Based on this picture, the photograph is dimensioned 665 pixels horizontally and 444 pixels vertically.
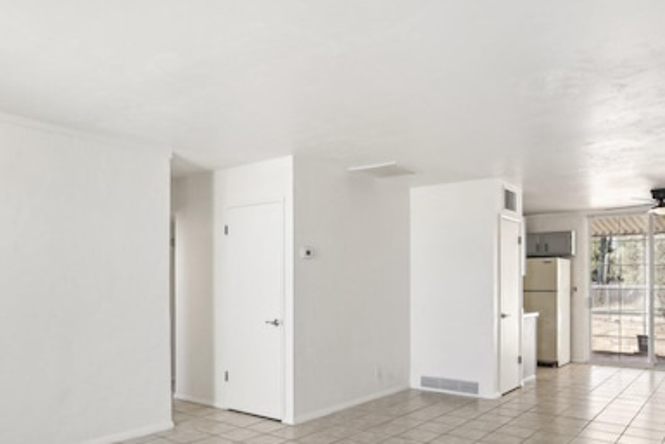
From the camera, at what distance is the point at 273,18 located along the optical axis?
2479 mm

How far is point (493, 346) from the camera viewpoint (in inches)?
239

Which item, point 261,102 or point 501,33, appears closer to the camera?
point 501,33

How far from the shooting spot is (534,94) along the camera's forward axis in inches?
133

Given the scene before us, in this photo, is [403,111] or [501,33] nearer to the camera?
[501,33]

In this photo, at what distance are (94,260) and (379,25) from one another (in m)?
3.07

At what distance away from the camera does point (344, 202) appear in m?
5.82

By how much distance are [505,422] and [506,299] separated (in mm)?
1800

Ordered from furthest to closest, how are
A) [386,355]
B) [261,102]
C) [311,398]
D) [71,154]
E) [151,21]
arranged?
[386,355], [311,398], [71,154], [261,102], [151,21]

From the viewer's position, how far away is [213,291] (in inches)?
228

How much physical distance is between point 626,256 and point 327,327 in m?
5.71

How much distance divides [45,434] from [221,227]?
2.55m

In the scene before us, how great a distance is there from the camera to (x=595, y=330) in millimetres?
8708

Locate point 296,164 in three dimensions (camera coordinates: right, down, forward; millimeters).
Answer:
(-337, -522, 5205)

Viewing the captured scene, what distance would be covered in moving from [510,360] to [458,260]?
1.41 m

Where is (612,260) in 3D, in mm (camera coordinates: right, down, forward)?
(4542, 631, 8658)

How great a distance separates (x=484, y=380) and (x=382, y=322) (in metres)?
1.36

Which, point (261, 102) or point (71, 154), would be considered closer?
point (261, 102)

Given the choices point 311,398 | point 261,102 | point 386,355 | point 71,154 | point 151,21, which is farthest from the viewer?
point 386,355

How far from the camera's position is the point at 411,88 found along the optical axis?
3345 millimetres

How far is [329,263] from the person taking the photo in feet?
18.2

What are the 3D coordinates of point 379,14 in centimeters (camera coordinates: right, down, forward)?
(20, -88, 243)

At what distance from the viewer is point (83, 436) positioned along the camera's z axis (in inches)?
165
